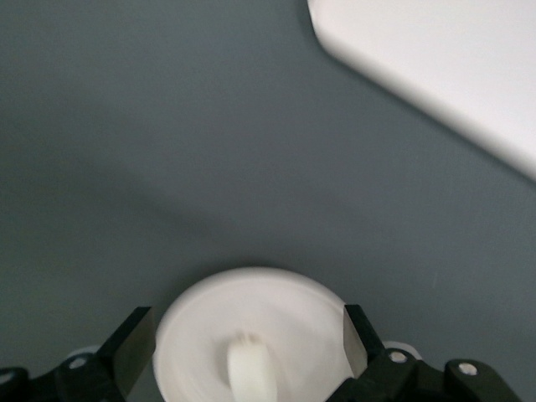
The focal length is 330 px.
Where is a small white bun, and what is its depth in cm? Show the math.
Position in the image: (251, 373)
Edge pixels: (227, 371), (273, 366)
Size in the image = √((273 - 227)² + (371 - 366)²) = 46 px
True size ≈ 4.6 cm
Distance = focal length × true size / size in the image = 330 × 4.6 / 46 = 33.0 cm
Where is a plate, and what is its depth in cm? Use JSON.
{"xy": [285, 306], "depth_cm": 31.0}
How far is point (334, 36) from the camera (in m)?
0.255
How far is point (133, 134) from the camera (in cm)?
28.5
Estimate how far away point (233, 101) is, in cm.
27.5
